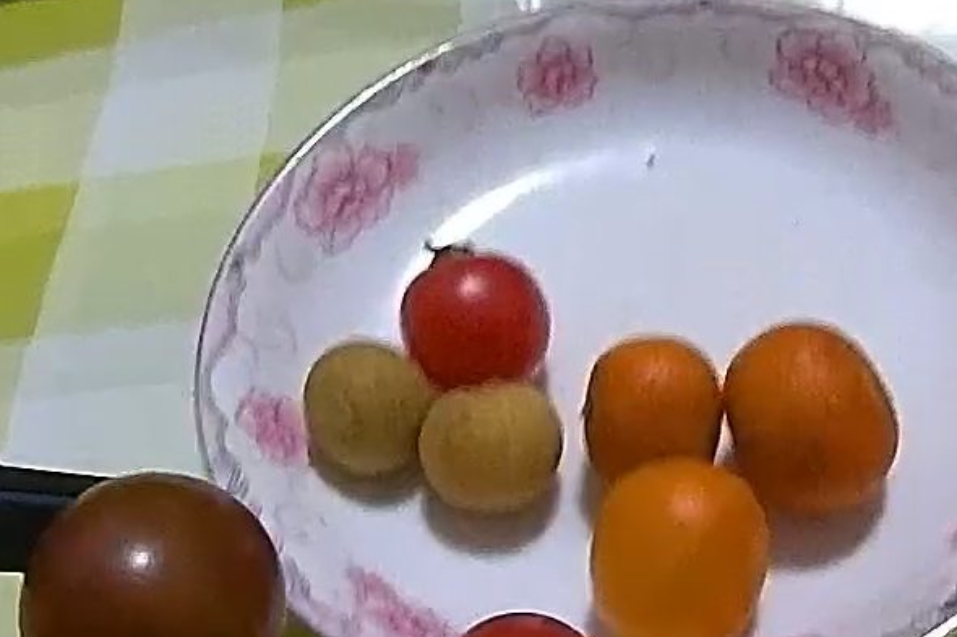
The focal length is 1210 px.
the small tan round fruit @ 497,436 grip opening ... 2.7 cm.
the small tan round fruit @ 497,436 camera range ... 22.3 cm.
